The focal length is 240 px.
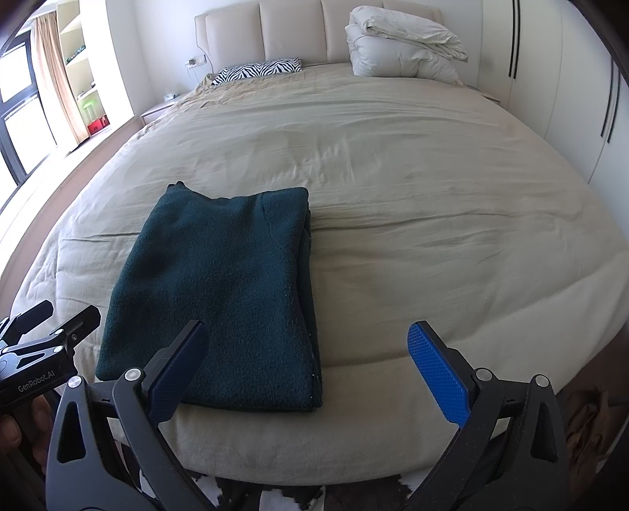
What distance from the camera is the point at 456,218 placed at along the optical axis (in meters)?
0.313

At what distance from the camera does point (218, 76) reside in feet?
4.474

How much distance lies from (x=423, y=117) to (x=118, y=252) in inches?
33.95

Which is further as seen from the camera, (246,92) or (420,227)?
(246,92)

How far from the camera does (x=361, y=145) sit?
1.596 feet

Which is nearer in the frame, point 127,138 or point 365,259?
point 365,259

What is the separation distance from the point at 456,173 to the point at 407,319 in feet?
1.152

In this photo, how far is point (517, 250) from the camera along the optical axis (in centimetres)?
25.6

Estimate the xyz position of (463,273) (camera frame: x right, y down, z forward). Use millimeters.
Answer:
(183, 22, 247)

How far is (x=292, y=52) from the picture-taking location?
1.400 metres

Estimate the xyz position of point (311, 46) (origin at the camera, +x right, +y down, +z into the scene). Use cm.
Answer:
(1.3, -159.9, 136.4)

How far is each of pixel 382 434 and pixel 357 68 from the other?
60.16 inches

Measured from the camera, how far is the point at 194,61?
1.539m

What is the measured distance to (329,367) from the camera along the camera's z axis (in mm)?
200

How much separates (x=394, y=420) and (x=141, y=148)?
3.390 ft

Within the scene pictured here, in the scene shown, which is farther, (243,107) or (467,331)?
(243,107)

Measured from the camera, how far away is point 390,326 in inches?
8.64

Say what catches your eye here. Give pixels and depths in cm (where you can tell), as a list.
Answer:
- dark green sweater (220, 290)
- bed (433, 197): 35.0 cm
- rolled duvet (400, 46)
- zebra pillow (260, 70): 131.8 cm
